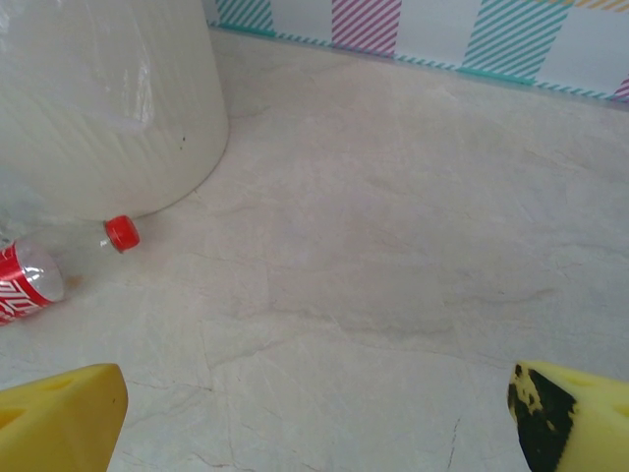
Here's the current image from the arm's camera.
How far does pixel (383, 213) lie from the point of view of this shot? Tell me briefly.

Roughly 37.5 centimeters.

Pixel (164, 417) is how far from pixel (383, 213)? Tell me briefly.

Best guess: 25.7 centimeters.

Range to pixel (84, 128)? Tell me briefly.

Estimated at 26.4 centimeters.

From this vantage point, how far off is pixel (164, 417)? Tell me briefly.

Depth: 29.6 centimeters.

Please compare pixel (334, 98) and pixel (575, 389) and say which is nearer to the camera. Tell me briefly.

The nearer one is pixel (575, 389).

